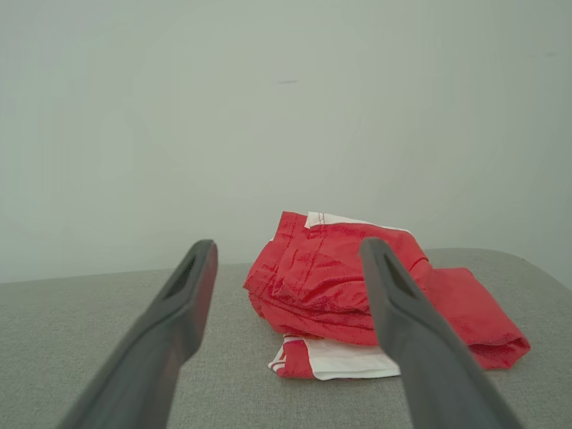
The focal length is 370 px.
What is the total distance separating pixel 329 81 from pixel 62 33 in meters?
0.370

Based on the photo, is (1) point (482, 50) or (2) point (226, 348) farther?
(1) point (482, 50)

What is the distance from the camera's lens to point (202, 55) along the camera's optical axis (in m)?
0.512

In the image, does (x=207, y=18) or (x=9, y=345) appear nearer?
(x=9, y=345)

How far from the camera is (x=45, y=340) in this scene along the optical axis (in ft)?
1.101

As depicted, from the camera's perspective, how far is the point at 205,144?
55.8 centimetres

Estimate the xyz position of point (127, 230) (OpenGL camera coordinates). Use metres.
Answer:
(-0.265, -0.027, -0.607)

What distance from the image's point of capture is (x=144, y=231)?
0.610 meters

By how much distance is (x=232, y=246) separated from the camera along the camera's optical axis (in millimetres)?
620

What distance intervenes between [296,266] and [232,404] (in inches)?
4.56

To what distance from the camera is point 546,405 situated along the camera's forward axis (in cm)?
26.6

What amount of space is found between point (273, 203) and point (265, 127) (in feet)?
0.397

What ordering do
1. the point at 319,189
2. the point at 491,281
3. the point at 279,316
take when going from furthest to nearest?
the point at 319,189, the point at 491,281, the point at 279,316

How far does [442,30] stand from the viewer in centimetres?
52.3

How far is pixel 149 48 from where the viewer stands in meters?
0.504

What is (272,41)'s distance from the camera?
505mm

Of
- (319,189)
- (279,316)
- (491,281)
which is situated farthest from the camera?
(319,189)

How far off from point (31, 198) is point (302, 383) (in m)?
0.527

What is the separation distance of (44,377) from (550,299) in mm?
489

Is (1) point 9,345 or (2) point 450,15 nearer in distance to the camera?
(1) point 9,345

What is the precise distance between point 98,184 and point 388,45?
483 mm

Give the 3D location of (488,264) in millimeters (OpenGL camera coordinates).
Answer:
(257, -64, -465)

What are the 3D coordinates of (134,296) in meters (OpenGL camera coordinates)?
(-0.171, -0.092, -0.408)
